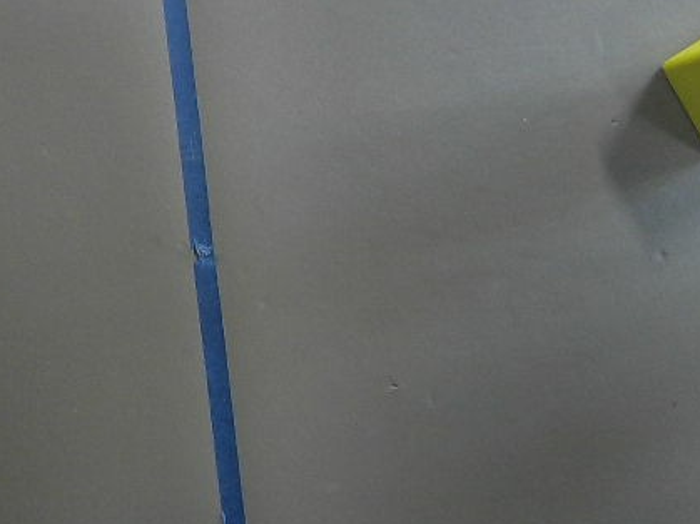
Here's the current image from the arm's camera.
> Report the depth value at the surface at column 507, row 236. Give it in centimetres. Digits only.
35.4
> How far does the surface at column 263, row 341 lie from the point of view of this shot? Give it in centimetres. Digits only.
34.3
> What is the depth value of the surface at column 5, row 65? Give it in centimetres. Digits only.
31.9
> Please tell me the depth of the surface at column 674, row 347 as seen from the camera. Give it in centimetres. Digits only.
36.7
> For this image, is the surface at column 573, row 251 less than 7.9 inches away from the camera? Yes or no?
No.
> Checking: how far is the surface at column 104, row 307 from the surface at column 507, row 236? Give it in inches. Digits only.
7.1
